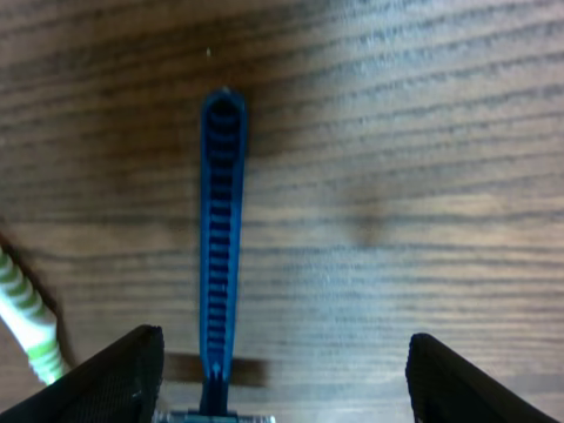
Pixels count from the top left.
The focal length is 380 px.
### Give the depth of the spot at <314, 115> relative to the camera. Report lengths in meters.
0.100 meters

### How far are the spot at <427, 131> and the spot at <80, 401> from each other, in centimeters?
9.7 centimeters

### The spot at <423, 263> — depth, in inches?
4.7 inches

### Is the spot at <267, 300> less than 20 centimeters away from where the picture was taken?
yes

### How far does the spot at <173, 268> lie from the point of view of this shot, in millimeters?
120 millimeters

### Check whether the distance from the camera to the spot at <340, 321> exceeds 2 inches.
yes

